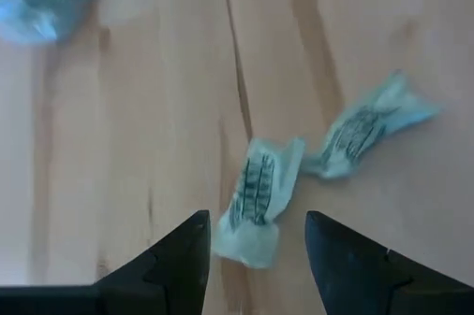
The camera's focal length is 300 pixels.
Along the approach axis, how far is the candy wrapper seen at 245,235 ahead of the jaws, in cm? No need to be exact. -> approx. 1 cm
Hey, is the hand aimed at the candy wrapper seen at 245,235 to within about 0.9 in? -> yes
